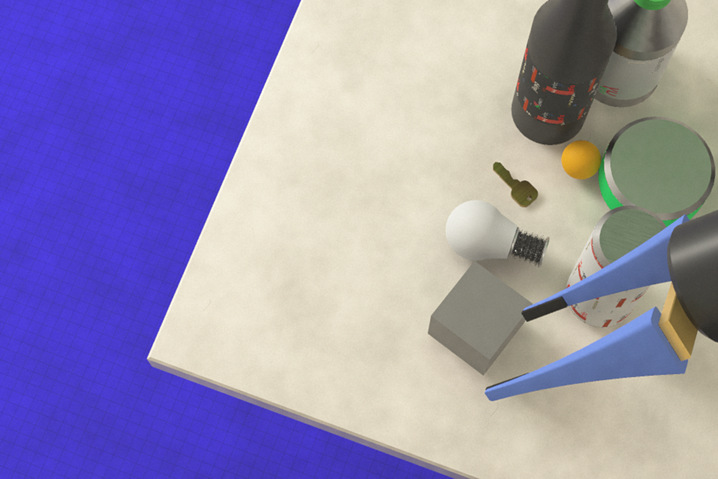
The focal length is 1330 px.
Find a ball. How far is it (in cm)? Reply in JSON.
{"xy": [581, 159], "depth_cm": 102.3}
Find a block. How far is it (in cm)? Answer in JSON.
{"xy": [478, 317], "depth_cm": 96.0}
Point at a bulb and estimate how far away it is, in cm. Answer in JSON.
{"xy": [491, 235], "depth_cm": 99.1}
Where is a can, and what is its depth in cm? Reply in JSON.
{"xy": [657, 168], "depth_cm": 101.4}
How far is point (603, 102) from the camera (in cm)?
106.8
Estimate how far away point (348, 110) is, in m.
1.07
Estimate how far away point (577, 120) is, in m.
1.02
